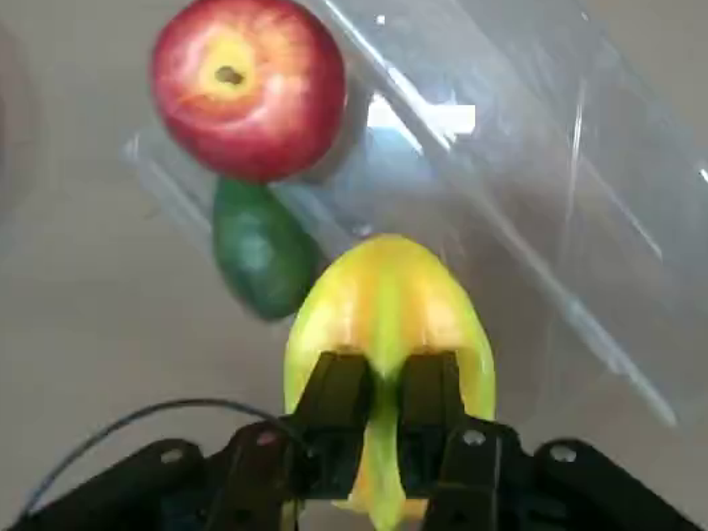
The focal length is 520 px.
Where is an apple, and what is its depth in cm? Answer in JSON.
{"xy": [246, 68], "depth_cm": 19.2}
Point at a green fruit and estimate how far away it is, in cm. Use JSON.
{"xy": [266, 257], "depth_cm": 28.0}
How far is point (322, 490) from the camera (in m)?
0.111
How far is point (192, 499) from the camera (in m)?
0.092
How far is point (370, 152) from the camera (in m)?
0.351
